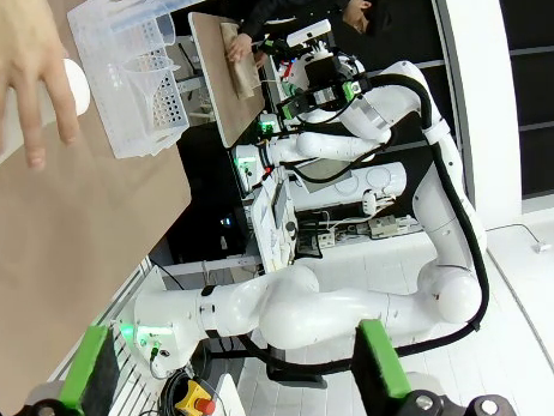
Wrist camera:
- What depth would a depth sensor at the camera report for pixel (503, 311)?
- Approximately 344 cm
- Give me the direct distance from pixel (143, 283) to pixel (530, 337).
- Approximately 333 cm
- Distance of pixel (527, 88) relative to pixel (419, 29)?
- Approximately 143 cm
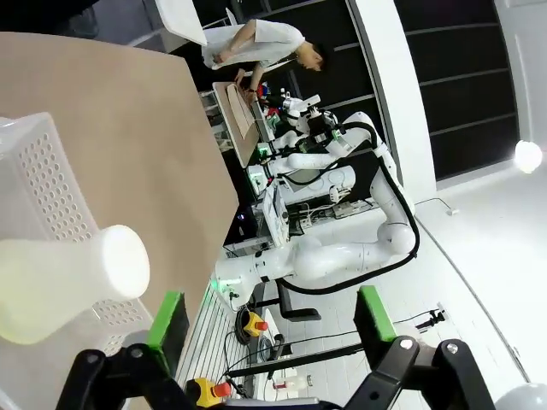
- What depth would a depth sensor at the camera report for pixel (439, 150)?
- Approximately 489 cm
- Give me the direct distance from pixel (503, 371) to pixel (397, 281).
- Approximately 179 cm
- Distance of pixel (439, 150) relative to pixel (14, 163)?
- Approximately 577 cm
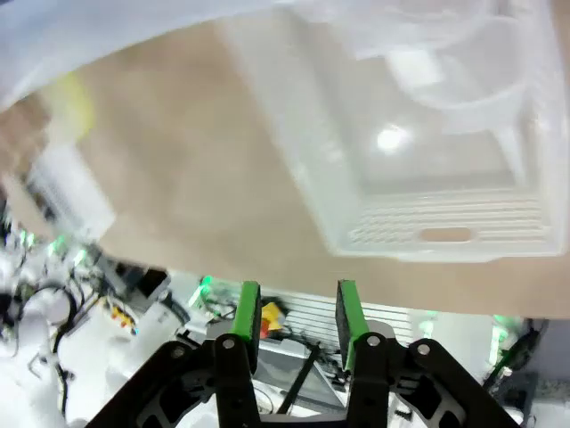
- What depth would a depth sensor at the camera report for pixel (440, 354)?
- Approximately 9 cm
- Give me the direct distance from pixel (226, 216) to pixel (562, 166).
- Approximately 43 cm
- Distance of pixel (313, 15) relative to pixel (169, 228)?
- Approximately 48 cm
